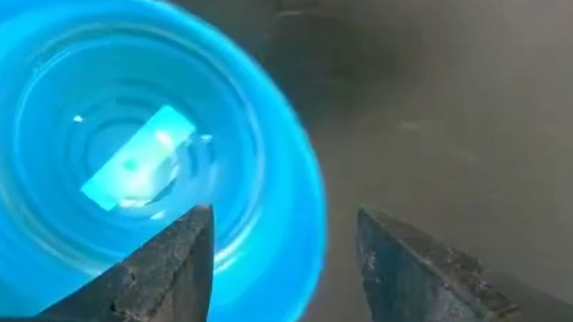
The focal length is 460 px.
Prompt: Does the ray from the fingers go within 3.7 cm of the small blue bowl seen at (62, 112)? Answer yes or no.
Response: No.

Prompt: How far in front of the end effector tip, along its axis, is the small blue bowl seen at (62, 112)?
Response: Around 4.3 cm.

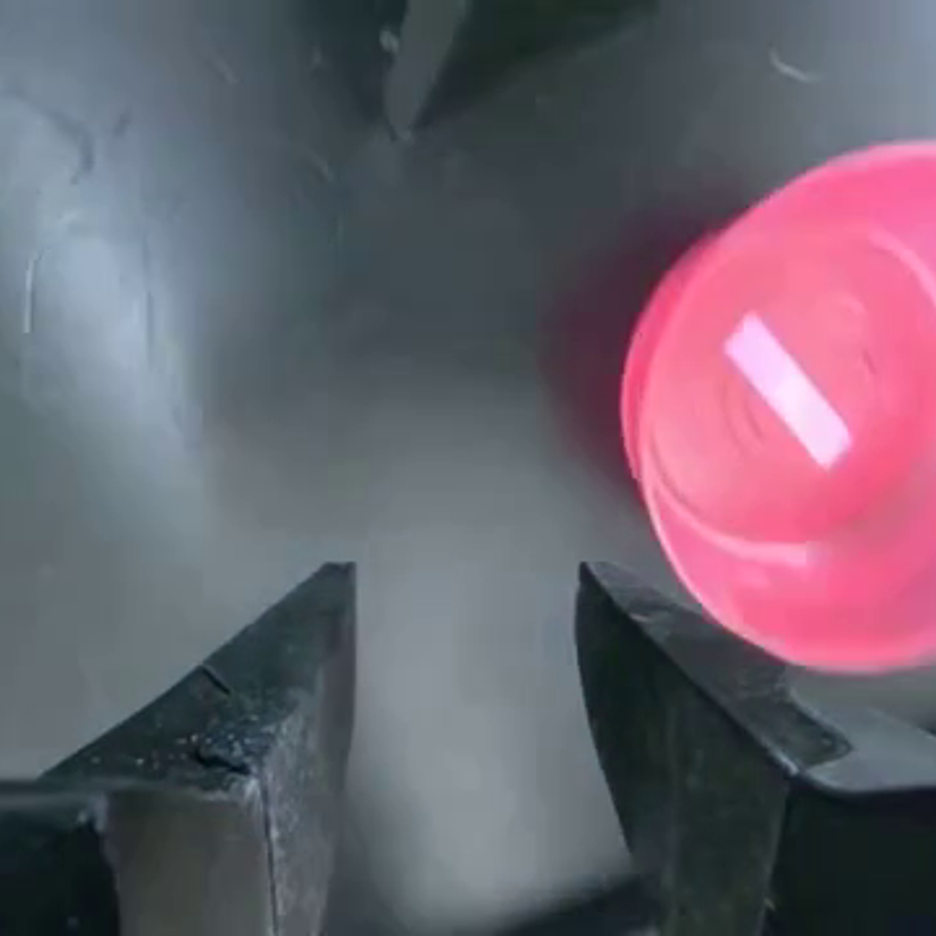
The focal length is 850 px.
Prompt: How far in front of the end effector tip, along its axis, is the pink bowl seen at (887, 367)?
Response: Around 13.8 cm.

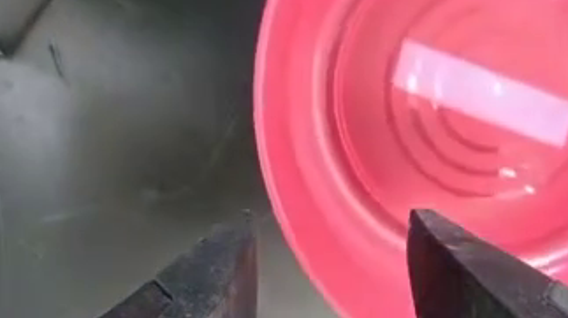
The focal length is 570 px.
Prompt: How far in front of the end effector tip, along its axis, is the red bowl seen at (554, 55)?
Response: Around 5.8 cm.

